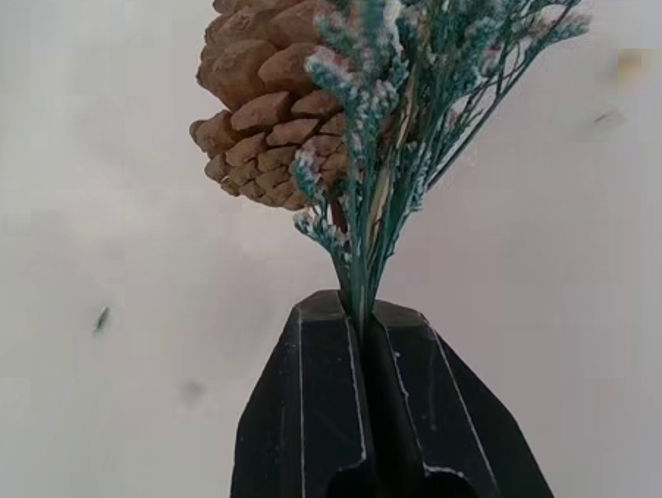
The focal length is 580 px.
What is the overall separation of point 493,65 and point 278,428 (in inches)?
2.57

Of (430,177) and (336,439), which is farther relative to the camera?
(430,177)

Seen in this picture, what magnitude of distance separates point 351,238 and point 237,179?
0.088ft

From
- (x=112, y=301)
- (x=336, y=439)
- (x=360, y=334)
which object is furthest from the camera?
(x=112, y=301)

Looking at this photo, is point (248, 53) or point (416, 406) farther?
point (248, 53)

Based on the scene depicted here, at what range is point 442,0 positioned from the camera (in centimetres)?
8.8

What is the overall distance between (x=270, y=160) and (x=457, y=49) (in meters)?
0.035

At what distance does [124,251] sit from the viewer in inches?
5.90

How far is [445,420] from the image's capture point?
6.6 cm

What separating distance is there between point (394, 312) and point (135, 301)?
0.084m

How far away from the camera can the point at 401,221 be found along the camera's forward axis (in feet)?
0.311

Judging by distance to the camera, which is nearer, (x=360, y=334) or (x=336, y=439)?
(x=336, y=439)

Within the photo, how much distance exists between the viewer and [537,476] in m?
0.063

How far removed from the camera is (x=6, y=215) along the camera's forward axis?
0.153 m

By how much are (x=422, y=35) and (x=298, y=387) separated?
2.20 inches

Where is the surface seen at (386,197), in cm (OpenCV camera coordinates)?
(0.9, -0.8, 9.3)

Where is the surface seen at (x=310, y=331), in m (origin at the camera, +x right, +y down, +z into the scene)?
(-0.003, 0.011, 0.079)

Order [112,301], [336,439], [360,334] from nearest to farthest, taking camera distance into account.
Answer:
[336,439] < [360,334] < [112,301]

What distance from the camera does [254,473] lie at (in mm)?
60

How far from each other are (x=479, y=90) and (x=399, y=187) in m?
0.021

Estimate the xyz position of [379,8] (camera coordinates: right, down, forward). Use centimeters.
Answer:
(0.7, -3.6, 8.8)

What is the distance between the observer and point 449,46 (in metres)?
0.089

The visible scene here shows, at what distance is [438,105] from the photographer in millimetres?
91
